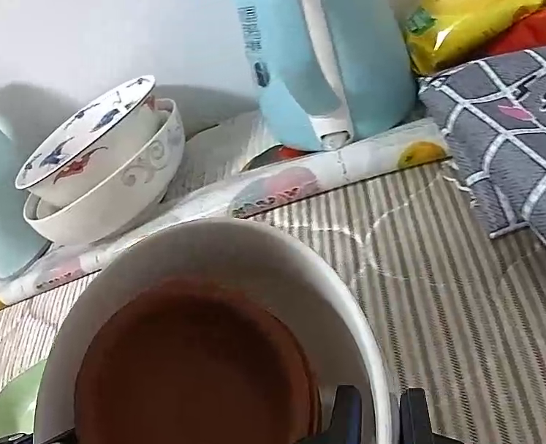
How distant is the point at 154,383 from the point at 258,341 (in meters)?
0.035

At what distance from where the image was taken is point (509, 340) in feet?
0.729

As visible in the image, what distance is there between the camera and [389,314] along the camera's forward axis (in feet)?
0.874

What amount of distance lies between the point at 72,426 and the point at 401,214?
0.258m

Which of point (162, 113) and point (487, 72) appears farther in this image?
point (162, 113)

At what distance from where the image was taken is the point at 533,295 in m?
0.233

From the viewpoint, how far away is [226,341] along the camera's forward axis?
0.128m

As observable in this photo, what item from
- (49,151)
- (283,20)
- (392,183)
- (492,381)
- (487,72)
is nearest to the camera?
(492,381)

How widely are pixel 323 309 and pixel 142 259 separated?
2.45 inches

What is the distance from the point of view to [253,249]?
0.439ft

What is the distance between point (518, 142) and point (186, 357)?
8.68 inches

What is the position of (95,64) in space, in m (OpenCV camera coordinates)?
(-0.220, -0.189, 0.490)

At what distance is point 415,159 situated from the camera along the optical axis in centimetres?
33.7

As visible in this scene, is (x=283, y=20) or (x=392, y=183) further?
(x=392, y=183)

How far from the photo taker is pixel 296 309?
0.438ft

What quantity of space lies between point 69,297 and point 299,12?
33.7cm

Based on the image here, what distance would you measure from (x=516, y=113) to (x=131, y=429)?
0.944 ft

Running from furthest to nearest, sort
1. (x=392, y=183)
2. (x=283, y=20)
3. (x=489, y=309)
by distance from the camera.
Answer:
(x=392, y=183) → (x=283, y=20) → (x=489, y=309)

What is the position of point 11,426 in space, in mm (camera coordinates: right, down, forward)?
(-236, 157, 310)

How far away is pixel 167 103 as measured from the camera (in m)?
0.464

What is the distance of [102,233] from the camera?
40.6 cm

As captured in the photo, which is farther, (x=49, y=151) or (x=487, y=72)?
(x=49, y=151)

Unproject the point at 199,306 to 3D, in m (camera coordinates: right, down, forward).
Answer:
(-0.022, 0.024, 0.130)
